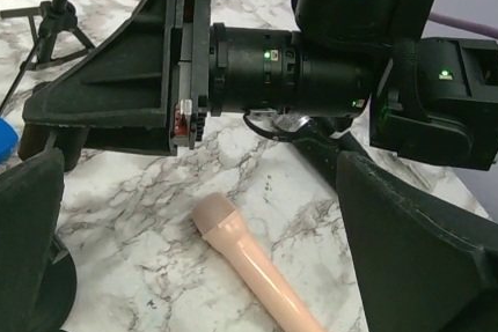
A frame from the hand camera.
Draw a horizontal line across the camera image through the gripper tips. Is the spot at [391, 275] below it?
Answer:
yes
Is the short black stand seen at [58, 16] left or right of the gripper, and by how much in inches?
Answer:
left: 6.2
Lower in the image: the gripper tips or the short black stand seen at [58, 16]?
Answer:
the gripper tips
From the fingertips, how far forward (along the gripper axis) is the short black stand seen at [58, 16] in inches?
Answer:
11.0
